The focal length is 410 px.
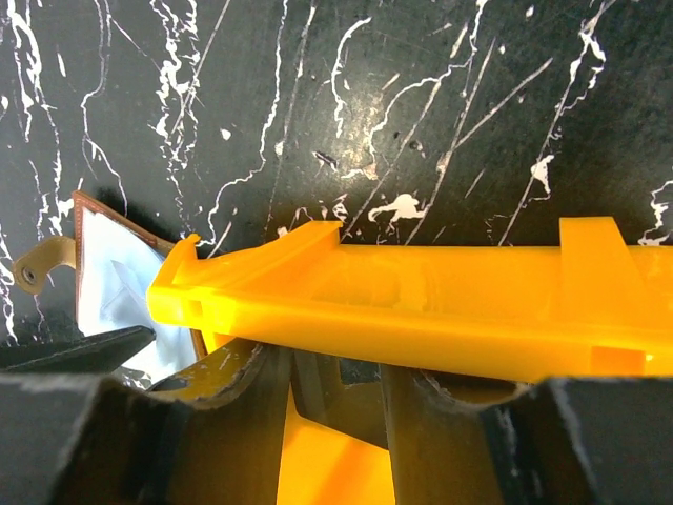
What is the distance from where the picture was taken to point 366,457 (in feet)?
0.604

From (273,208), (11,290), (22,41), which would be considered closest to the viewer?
(273,208)

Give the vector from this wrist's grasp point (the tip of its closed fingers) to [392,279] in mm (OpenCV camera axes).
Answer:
(17, -13, -31)

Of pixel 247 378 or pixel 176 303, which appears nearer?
pixel 247 378

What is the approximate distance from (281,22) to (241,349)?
118mm

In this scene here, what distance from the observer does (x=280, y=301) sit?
94 mm

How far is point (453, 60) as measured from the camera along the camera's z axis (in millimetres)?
129

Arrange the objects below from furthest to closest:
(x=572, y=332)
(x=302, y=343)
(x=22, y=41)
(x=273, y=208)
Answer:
(x=22, y=41) > (x=273, y=208) > (x=302, y=343) > (x=572, y=332)

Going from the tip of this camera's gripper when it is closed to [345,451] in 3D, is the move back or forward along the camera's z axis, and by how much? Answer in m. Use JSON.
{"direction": "forward", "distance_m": 0.036}

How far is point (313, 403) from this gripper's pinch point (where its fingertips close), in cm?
6.7

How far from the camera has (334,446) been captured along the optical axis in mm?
187

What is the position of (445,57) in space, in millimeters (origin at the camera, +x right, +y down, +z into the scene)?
(33, -63, 129)

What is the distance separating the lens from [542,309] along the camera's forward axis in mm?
89

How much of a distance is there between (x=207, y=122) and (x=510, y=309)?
0.476ft

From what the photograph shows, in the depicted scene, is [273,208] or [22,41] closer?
[273,208]

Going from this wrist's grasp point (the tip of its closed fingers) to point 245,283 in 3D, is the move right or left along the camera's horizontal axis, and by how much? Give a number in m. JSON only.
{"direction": "left", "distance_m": 0.023}

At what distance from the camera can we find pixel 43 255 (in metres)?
0.230

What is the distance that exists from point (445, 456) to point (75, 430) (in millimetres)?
48

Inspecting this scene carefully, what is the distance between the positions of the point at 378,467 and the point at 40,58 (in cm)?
25.7

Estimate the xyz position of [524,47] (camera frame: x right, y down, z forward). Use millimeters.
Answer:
(54, -61, 120)

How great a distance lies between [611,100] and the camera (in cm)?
11.5

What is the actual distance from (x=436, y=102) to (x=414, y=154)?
1.8 centimetres

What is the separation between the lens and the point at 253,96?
0.162 metres

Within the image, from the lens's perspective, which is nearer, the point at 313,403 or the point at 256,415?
the point at 256,415

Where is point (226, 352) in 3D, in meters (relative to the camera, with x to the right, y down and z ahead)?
(-0.026, 0.022, 0.095)

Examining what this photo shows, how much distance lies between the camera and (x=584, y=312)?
7.7 centimetres

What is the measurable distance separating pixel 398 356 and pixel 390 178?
84 millimetres
